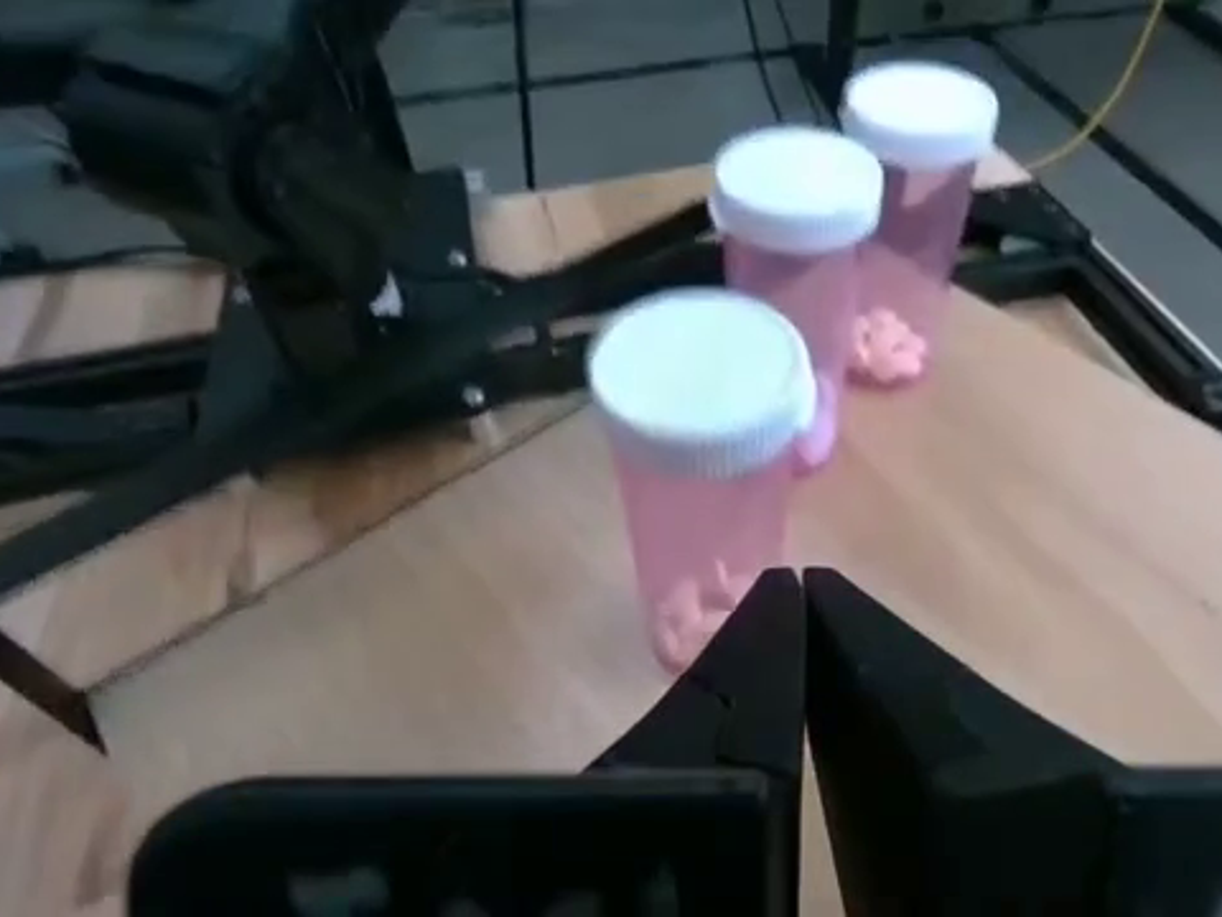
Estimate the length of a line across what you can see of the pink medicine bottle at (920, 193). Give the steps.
Actual span ≈ 6.4 cm
Edge pixels: (920, 62), (920, 375)
Span in pixels = 375 - 62 = 313 px
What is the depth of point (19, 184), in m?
2.01
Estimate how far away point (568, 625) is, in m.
0.14
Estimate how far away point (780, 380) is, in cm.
9.4
